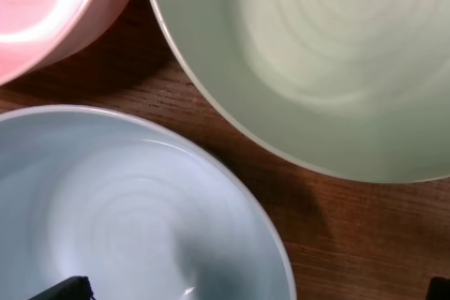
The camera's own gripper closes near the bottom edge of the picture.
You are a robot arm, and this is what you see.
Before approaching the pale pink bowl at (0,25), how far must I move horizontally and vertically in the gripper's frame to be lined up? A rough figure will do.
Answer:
Left 9 cm, up 6 cm.
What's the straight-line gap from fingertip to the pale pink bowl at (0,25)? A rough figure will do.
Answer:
~13 cm.
